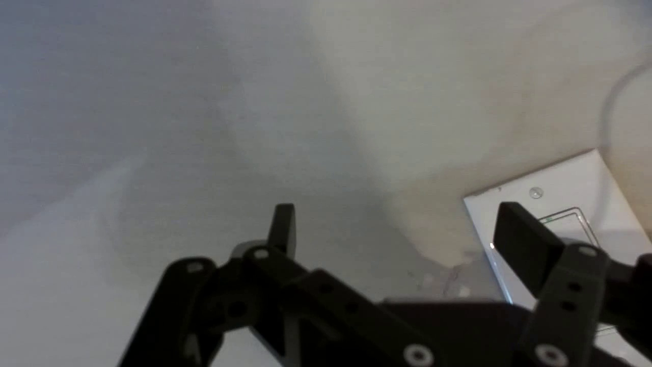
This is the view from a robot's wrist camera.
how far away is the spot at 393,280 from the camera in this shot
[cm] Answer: 25.0 centimetres
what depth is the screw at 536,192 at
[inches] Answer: 8.5 inches
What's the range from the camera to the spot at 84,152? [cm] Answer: 33.9 centimetres
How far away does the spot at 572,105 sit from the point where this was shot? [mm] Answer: 223 millimetres
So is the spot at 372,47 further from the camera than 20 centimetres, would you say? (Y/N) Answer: Y
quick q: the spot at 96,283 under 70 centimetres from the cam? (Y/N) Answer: Y
